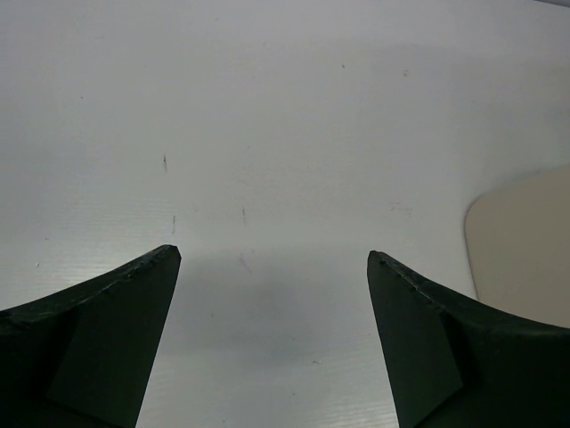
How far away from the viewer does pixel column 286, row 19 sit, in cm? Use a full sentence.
The depth of pixel column 286, row 19 is 38.2 centimetres.
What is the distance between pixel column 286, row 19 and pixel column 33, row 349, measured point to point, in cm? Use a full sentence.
The distance of pixel column 286, row 19 from pixel column 33, row 349 is about 40.2 centimetres.
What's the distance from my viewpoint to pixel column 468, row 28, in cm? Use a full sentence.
Pixel column 468, row 28 lies at roughly 45.9 centimetres from the camera.
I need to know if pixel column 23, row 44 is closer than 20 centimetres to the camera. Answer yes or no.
no
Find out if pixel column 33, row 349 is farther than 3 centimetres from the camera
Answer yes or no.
yes
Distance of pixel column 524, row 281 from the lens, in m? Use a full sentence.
Pixel column 524, row 281 has a depth from the camera of 0.324 metres.
